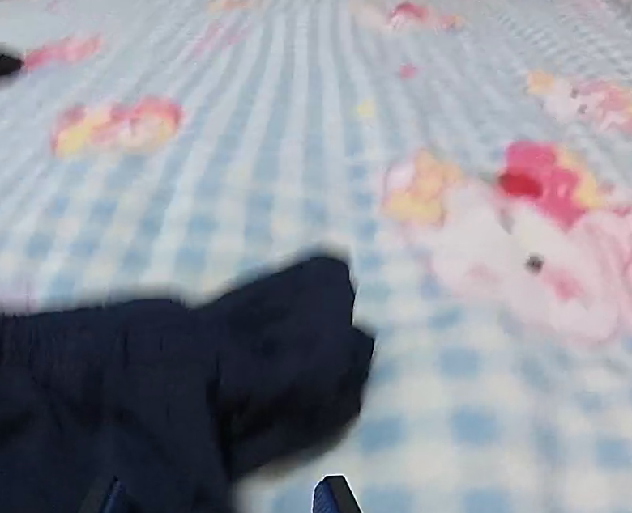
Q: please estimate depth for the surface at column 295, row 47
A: 55.7 cm
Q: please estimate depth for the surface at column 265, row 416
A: 14.8 cm
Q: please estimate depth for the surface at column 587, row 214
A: 28.5 cm
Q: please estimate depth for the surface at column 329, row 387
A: 15.3 cm
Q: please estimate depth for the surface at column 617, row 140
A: 43.1 cm
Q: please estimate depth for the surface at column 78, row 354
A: 14.5 cm
